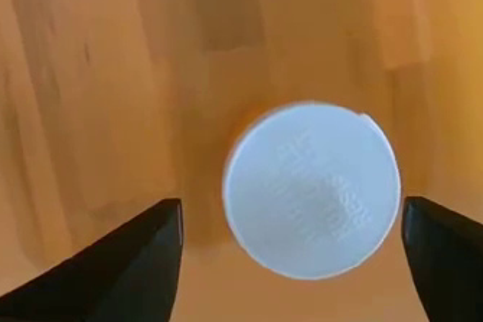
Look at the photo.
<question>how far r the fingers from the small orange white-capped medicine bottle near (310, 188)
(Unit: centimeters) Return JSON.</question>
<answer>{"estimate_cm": 0.7}</answer>
